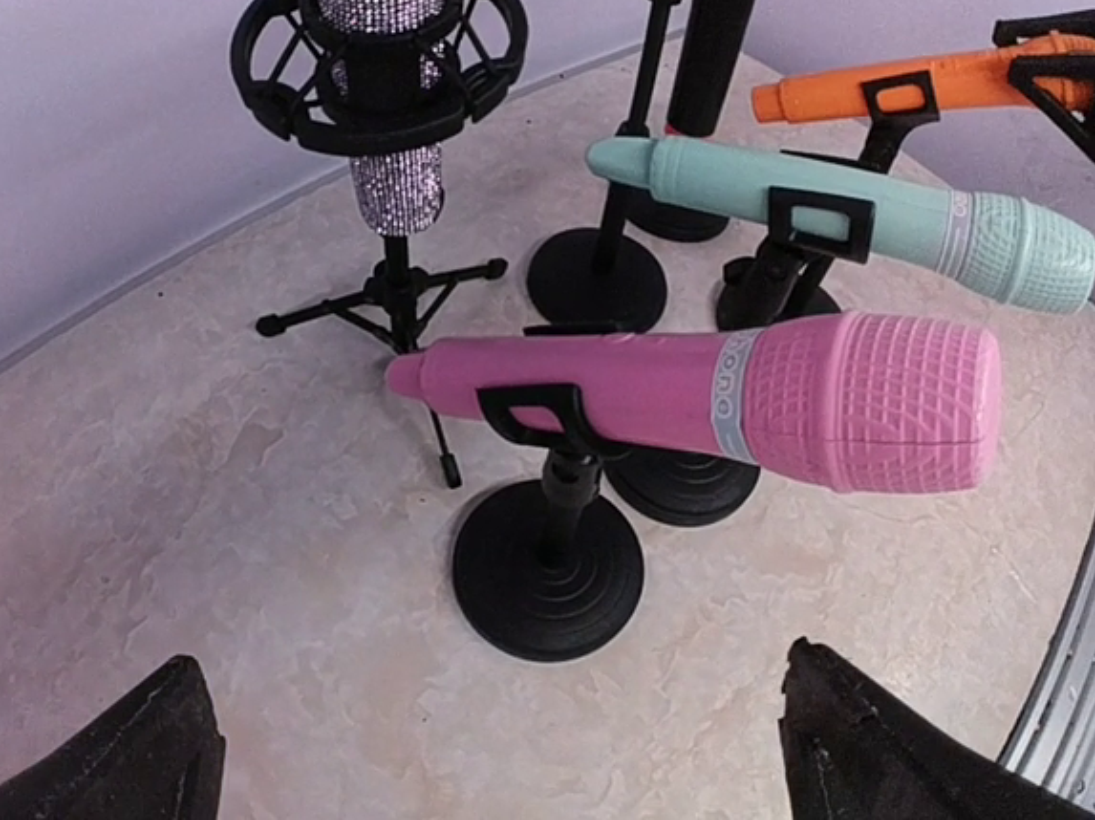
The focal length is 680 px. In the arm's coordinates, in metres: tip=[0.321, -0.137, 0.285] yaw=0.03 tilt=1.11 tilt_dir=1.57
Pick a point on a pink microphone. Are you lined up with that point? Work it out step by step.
Pink microphone: pixel (843, 400)
Spot straight below the gripper: (475, 776)
Error right in the picture ≈ 0.077 m
Error up in the picture ≈ 0.057 m
Picture right, in the arm's axes = (cos(yaw), sin(yaw)) = (cos(0.03), sin(0.03)) = (1.000, 0.030)
Picture up, in the arm's axes = (-sin(yaw), cos(yaw)) = (-0.030, 1.000)
Move = error right × picture right + error up × picture up = 0.077 × (1.000, 0.030) + 0.057 × (-0.030, 1.000) = (0.075, 0.059) m
New position = tip + move = (0.321, -0.137) + (0.075, 0.059) = (0.396, -0.078) m
Length of the move = √(0.075² + 0.059²) = 0.095 m
Lined up (within 0.02 m)? 0.095 ≥ 0.02, so no
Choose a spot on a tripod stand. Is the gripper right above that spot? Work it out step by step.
Tripod stand: pixel (394, 289)
Spot straight below the gripper: (475, 776)
Error right in the picture ≈ -0.050 m
Error up in the picture ≈ 0.271 m
Picture right, in the arm's axes = (cos(yaw), sin(yaw)) = (cos(0.03), sin(0.03)) = (1.000, 0.030)
Picture up, in the arm's axes = (-sin(yaw), cos(yaw)) = (-0.030, 1.000)
Move = error right × picture right + error up × picture up = -0.050 × (1.000, 0.030) + 0.271 × (-0.030, 1.000) = (-0.058, 0.270) m
New position = tip + move = (0.321, -0.137) + (-0.058, 0.270) = (0.263, 0.133) m
Length of the move = √((-0.058)² + 0.270²) = 0.276 m
Lined up (within 0.02 m)? 0.276 ≥ 0.02, so no
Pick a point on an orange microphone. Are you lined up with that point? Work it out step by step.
Orange microphone: pixel (967, 79)
Spot straight below the gripper: (475, 776)
Error right in the picture ≈ 0.260 m
Error up in the picture ≈ 0.270 m
Picture right, in the arm's axes = (cos(yaw), sin(yaw)) = (cos(0.03), sin(0.03)) = (1.000, 0.030)
Picture up, in the arm's axes = (-sin(yaw), cos(yaw)) = (-0.030, 1.000)
Move = error right × picture right + error up × picture up = 0.260 × (1.000, 0.030) + 0.270 × (-0.030, 1.000) = (0.252, 0.278) m
New position = tip + move = (0.321, -0.137) + (0.252, 0.278) = (0.573, 0.141) m
Length of the move = √(0.252² + 0.278²) = 0.375 m
Lined up (within 0.02 m)? 0.375 ≥ 0.02, so no
